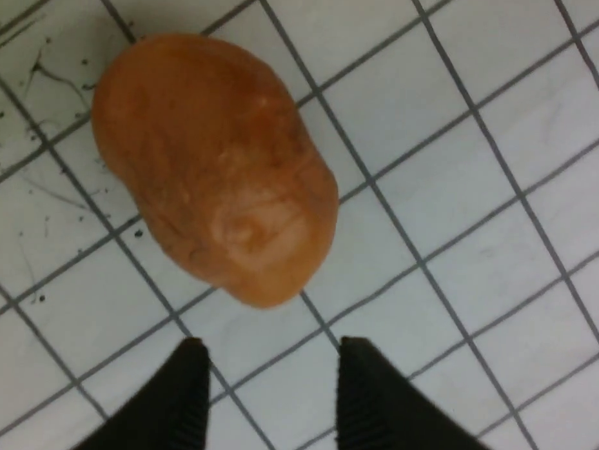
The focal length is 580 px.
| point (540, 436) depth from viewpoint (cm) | 26.7 |
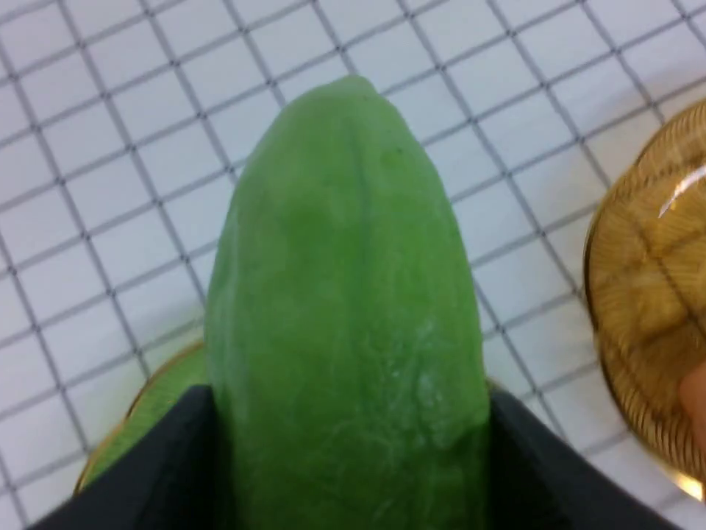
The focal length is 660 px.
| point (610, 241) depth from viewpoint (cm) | 35.7 |
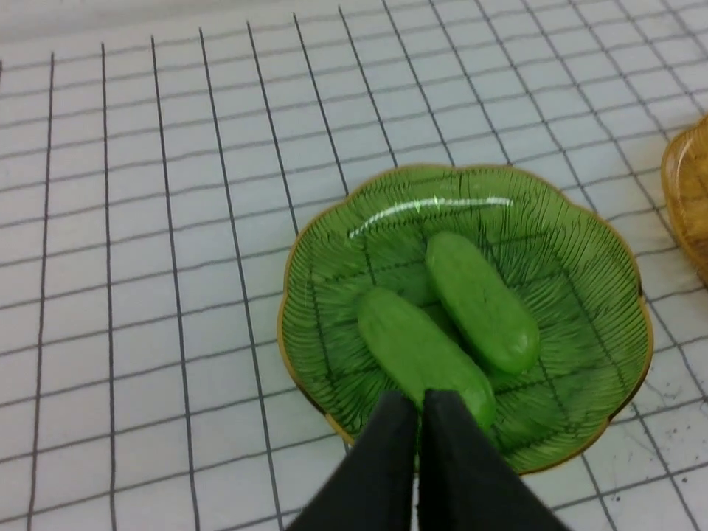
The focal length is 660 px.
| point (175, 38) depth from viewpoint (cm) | 68.5 |
